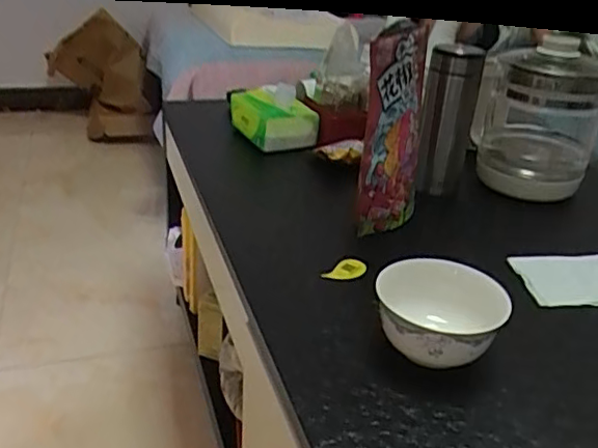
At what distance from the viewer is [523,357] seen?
0.551m

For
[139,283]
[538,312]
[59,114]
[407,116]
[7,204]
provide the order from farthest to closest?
[59,114] → [7,204] → [139,283] → [407,116] → [538,312]

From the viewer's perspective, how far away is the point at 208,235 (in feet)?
2.508

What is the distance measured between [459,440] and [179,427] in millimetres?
663

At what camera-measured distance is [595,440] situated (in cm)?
46.2

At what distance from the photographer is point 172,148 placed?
0.986 meters

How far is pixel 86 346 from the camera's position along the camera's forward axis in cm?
121.5

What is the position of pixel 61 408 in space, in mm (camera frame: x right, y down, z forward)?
(-410, 319, 1062)

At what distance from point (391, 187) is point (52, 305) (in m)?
0.898

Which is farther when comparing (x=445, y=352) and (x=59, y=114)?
(x=59, y=114)

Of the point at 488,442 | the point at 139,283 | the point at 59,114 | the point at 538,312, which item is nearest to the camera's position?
the point at 488,442

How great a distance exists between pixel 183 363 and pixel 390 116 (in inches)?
27.27

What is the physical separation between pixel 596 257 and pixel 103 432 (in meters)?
0.795

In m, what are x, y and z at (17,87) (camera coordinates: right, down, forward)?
(-0.978, -0.474, 2.129)

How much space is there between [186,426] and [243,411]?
0.337 metres

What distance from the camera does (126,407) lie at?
1055 mm

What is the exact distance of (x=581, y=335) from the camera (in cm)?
59.5

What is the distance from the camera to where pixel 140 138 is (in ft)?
6.258

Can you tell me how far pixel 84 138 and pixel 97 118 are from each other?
77mm

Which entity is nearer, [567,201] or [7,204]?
[567,201]

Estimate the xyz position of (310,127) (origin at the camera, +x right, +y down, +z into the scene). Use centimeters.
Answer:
(1.8, -14.6, 92.3)

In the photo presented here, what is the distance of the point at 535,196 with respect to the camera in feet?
2.965

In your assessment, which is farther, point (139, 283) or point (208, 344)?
point (139, 283)
